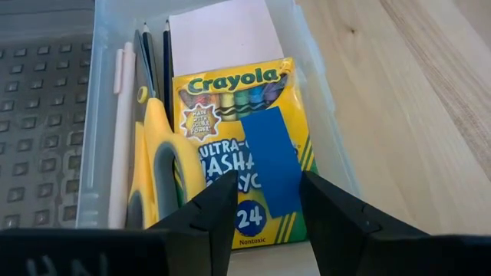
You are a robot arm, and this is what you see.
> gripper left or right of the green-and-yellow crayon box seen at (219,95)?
right
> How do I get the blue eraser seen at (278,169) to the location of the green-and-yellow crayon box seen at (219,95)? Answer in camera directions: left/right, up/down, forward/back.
3 centimeters left; 4 centimeters up; 2 centimeters forward
